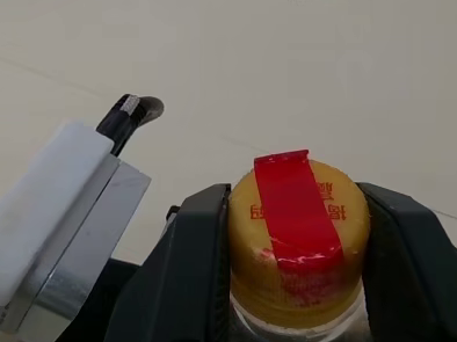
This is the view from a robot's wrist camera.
- Which half, bottom or top, does the red strip occupy after the frame is given a three-quarter turn anticlockwise?
- Bottom
- If pixels are streamed from the bottom row upward, does the red strip arrive after the bottle @ 298,341?
- Yes
